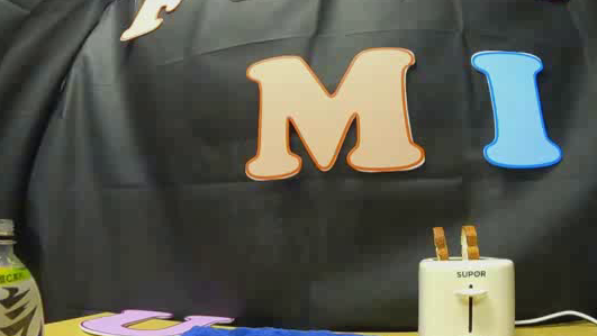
What's the camera depth reading for the surface at (x=378, y=333)? Use a full sentence.
Answer: Seen from the camera, the surface at (x=378, y=333) lies at a depth of 0.596 m.
In terms of distance to the camera, which is greater: the surface at (x=469, y=203) or the surface at (x=169, y=245)? Use a full sentence.
Answer: Between the surface at (x=169, y=245) and the surface at (x=469, y=203), the one that lies farther from the camera is the surface at (x=169, y=245).
Say the depth of the surface at (x=525, y=316). Use a full sentence.
Answer: In this image, the depth of the surface at (x=525, y=316) is roughly 0.518 m.
Determine the distance from the surface at (x=236, y=92) to the surface at (x=169, y=245). Use a full sentence.
Answer: The actual distance between the surface at (x=236, y=92) and the surface at (x=169, y=245) is close to 0.432 m.
What's the camera's distance to the surface at (x=571, y=110)? Use a full sentence.
Answer: The depth of the surface at (x=571, y=110) is 0.607 m.
